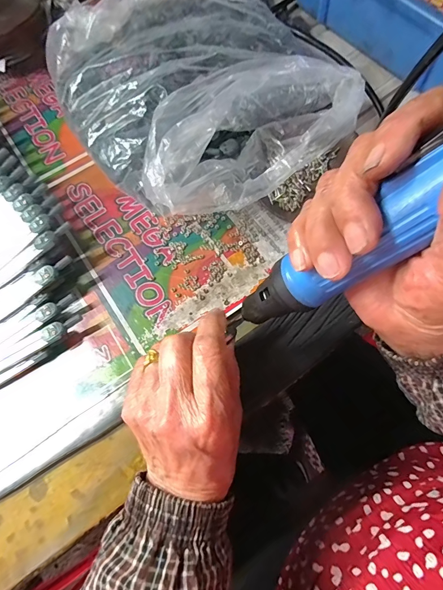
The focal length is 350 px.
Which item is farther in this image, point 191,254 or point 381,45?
point 381,45

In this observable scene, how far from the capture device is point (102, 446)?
26.5 cm

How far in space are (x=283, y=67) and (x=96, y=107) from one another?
7.26 inches

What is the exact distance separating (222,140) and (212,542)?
1.114ft

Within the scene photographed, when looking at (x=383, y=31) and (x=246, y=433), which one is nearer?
(x=383, y=31)

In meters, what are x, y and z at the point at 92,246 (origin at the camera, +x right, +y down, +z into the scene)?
(-0.121, -0.045, 0.335)

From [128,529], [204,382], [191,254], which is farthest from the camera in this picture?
[191,254]

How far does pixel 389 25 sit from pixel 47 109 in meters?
0.38

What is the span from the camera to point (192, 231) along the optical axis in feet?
1.09

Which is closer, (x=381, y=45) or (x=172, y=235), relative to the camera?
(x=172, y=235)

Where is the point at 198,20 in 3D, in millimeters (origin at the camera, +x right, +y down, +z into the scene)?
(-22, -270, 352)

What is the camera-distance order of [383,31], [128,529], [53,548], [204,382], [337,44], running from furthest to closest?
[337,44] > [383,31] > [53,548] > [128,529] > [204,382]

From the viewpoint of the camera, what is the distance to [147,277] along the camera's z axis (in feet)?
1.04

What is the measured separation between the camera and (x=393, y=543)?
239 millimetres

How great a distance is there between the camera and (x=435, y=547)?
8.37 inches

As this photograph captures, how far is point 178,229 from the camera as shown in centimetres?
33.4

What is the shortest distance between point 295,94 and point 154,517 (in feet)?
1.24

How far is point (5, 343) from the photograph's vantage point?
291mm

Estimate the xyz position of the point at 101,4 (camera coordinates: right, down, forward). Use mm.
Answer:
(-110, -268, 334)

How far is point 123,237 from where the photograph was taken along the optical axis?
1.104 feet

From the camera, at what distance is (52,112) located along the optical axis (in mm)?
404

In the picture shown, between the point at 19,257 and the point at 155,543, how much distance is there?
24.1 centimetres

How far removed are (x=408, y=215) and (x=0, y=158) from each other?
0.35m
